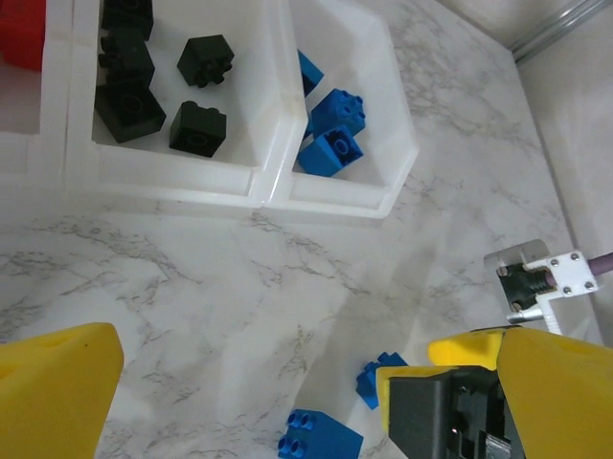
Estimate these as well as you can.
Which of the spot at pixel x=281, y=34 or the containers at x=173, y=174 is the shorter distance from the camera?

The containers at x=173, y=174.

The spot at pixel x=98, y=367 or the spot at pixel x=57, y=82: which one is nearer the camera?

The spot at pixel x=98, y=367.

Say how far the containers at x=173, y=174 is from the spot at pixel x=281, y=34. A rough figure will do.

0.12 m.

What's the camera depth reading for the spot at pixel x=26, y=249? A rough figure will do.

0.21 m.

